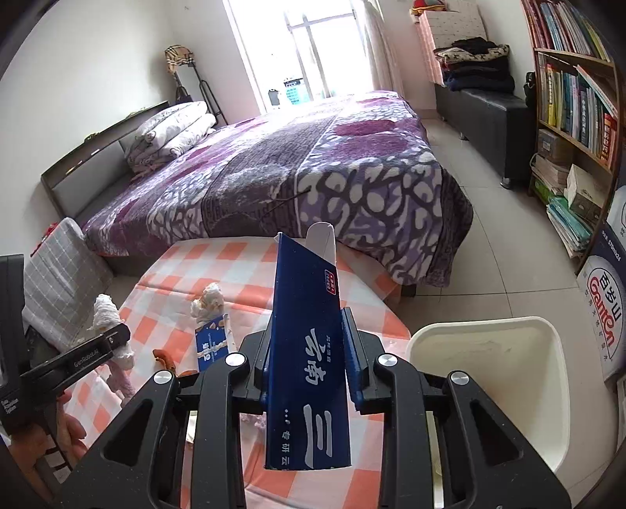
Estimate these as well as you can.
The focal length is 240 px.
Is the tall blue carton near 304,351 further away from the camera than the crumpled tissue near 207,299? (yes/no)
No.
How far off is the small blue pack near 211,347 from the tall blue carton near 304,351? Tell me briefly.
Straight line: 25.9 cm.
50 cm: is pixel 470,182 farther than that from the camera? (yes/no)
Yes.
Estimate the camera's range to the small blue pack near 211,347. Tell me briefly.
29.2 cm from the camera.
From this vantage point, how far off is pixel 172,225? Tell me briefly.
Depth: 60.7 cm.
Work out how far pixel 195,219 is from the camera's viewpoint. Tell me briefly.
The depth is 56.3 cm.
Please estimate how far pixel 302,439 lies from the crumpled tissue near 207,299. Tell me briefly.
Best guess: 30.8 cm.
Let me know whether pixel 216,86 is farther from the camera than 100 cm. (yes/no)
Yes.
